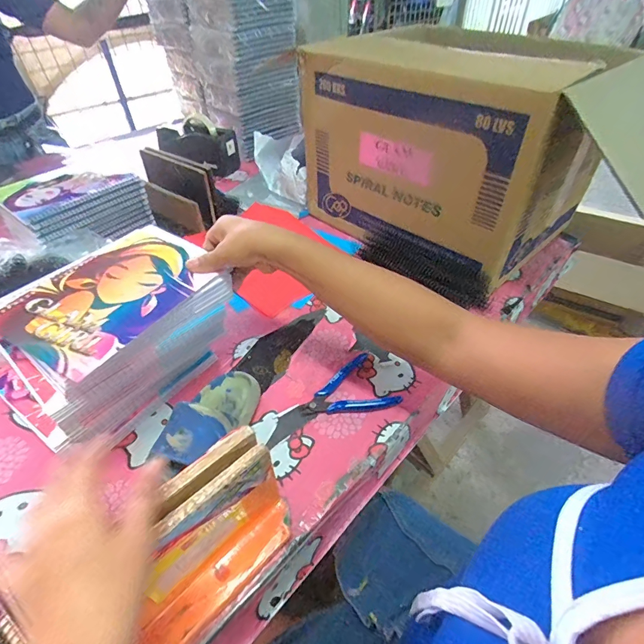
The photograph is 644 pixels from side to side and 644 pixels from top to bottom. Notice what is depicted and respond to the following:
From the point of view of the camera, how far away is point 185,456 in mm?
383

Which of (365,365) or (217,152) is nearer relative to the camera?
(365,365)

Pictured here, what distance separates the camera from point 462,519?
131.4 centimetres

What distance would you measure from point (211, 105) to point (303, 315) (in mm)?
756

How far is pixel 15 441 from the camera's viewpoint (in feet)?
1.489

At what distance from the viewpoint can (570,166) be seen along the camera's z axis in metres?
0.576

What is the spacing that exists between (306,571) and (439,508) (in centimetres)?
107.5

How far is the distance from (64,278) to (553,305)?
1685 millimetres

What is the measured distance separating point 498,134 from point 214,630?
59.4cm

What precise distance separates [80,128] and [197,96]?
915mm

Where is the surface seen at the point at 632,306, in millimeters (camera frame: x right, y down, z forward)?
(1178, -58, 1470)

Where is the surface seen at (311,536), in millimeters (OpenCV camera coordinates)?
(-11, 217, 392)

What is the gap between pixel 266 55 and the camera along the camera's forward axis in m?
0.906

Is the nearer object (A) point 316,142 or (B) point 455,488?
(A) point 316,142

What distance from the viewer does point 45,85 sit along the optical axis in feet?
4.819

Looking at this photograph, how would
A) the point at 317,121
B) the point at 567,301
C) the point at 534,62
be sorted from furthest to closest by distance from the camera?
the point at 567,301
the point at 317,121
the point at 534,62

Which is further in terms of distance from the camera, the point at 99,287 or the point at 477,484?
the point at 477,484

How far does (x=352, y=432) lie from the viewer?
457mm

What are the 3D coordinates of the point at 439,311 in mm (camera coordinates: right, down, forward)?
(114, -10, 378)

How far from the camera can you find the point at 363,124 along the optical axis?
611mm

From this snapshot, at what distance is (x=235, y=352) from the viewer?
0.550m

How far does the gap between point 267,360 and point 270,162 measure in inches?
20.70

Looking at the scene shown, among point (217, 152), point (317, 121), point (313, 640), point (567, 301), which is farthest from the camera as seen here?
point (567, 301)
